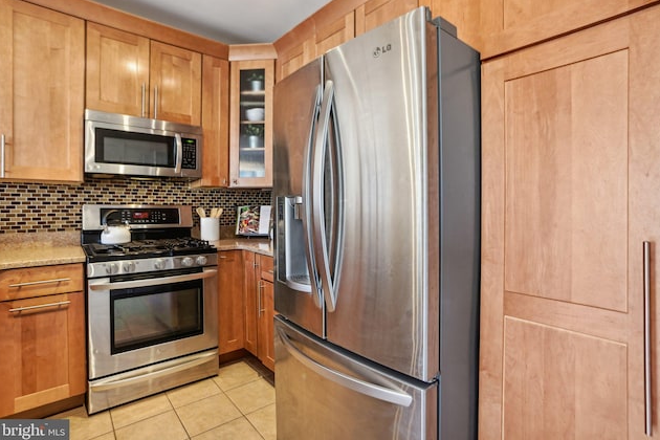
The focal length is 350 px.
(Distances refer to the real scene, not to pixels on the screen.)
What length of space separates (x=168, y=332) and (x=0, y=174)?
51.5 inches

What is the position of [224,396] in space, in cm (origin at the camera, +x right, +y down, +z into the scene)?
(-66, 112, 220)

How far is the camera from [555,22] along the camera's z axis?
3.23 ft

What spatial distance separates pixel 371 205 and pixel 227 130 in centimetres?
205

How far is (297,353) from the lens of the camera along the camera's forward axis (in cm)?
147

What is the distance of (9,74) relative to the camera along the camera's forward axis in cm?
198

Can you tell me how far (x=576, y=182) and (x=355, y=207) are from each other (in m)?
0.64

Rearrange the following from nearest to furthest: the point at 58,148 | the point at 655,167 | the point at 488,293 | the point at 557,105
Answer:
the point at 655,167 < the point at 557,105 < the point at 488,293 < the point at 58,148

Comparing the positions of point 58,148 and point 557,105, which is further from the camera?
point 58,148

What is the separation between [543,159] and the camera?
3.40 ft

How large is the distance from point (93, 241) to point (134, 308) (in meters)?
0.69

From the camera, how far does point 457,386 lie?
1.14 metres

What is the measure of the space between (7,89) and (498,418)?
2.89 m

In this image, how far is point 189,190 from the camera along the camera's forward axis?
294 centimetres

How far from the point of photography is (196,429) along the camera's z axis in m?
1.88

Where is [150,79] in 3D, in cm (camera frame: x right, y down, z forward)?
(-126, -99, 244)

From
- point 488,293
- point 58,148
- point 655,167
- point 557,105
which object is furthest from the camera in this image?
point 58,148

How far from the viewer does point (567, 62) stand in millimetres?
978

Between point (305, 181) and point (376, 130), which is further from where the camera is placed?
point (305, 181)

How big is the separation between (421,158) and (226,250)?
1871mm

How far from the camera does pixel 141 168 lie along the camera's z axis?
2.42 metres

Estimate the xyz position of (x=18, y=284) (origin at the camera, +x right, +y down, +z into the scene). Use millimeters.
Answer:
(-1609, 333, 1803)
